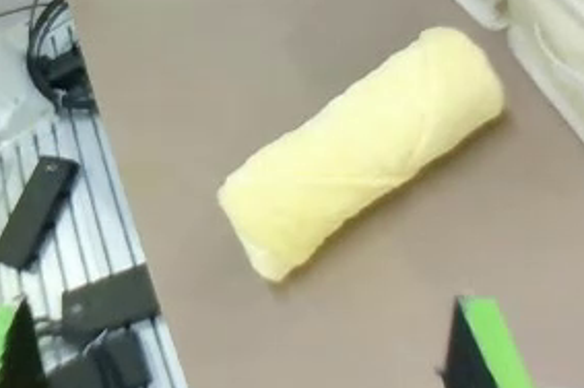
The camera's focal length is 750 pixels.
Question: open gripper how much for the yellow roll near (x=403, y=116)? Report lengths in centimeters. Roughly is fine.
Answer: About 8cm across.

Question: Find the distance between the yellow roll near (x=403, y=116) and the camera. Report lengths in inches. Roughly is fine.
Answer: 20in, roughly.

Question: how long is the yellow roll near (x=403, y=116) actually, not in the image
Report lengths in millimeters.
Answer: It's about 217mm long.

